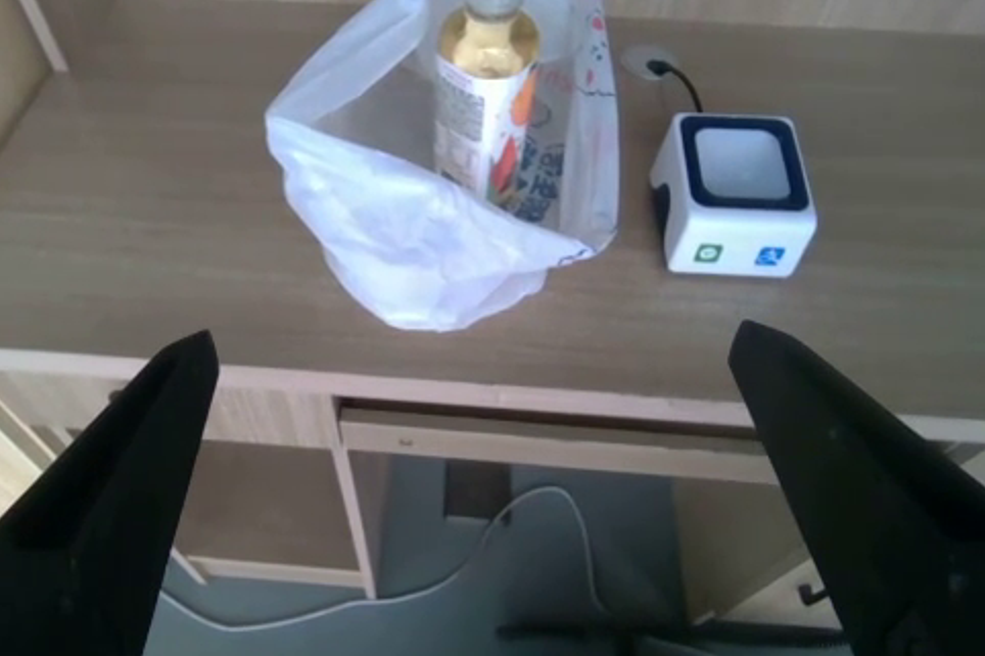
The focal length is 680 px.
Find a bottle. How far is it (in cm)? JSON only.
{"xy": [487, 52], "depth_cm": 45.0}
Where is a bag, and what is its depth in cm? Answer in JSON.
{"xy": [438, 260], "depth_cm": 42.8}
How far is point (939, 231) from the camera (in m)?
0.555
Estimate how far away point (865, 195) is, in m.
0.579
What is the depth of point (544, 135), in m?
0.598
